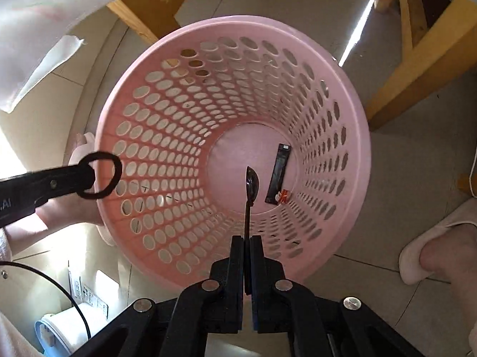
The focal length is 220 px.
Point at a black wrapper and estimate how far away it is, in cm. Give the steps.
Position in the image: (278, 173)
Endpoints: (271, 203), (286, 145)
Size in pixels = sqrt((286 - 271)^2 + (203 - 145)^2) = 60 px
Actual size: about 10.0 cm
Distance from the camera = focal length * actual size / size in pixels = 220 * 10.0 / 60 = 36.7 cm
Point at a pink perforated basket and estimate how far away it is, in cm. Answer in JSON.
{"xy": [353, 113], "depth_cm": 13.7}
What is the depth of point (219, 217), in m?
0.34
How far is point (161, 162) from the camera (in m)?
0.27
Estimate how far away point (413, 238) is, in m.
0.31
